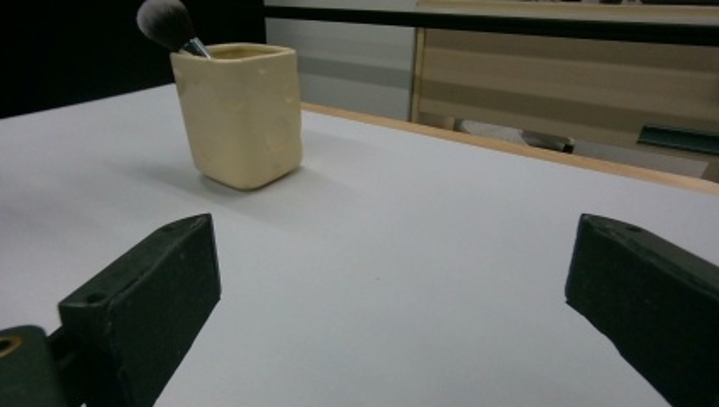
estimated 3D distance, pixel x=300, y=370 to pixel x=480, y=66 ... 55.8 in
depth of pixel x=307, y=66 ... 69.8 in
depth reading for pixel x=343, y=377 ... 6.7 in
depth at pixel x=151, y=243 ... 2.9 in
